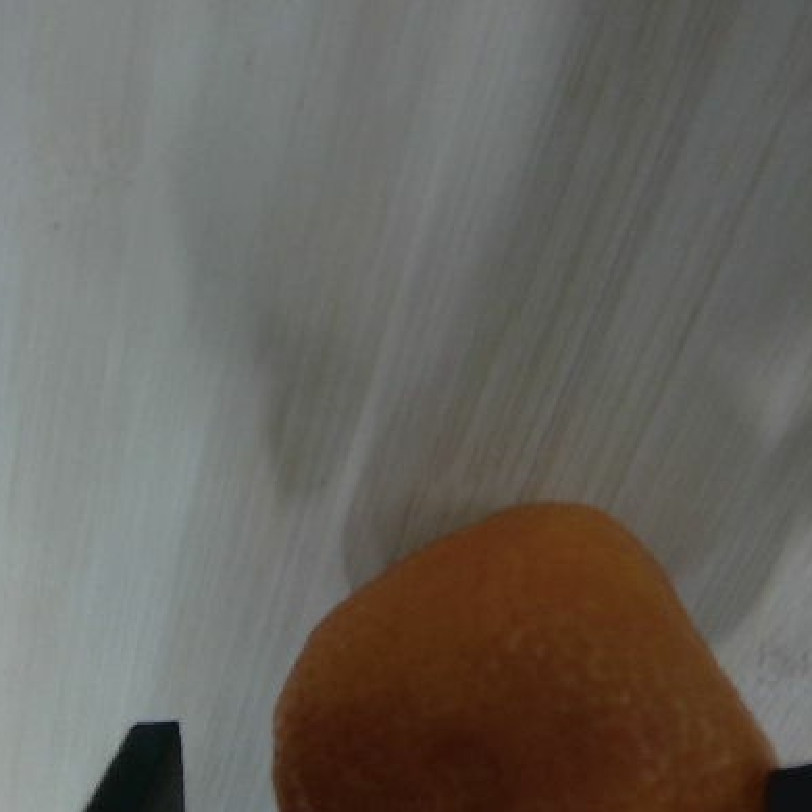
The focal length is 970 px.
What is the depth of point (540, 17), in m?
0.140
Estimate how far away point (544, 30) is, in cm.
14.1
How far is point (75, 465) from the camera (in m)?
0.174
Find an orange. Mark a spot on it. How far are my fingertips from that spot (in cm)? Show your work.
Where the fingertips would meet: at (467, 747), depth ≈ 16.0 cm
Orange: at (523, 711), depth ≈ 13.4 cm
Forward = object depth − fingertip depth = 13.4 − 16.0 = -2.6 cm
Right of the fingertips ≈ 0.6 cm
Down from the fingertips ≈ -1.4 cm
Straight-line distance = √(forward² + right² + down²) = √((-2.6)² + 0.6² + (-1.4)²) = 3.0 cm
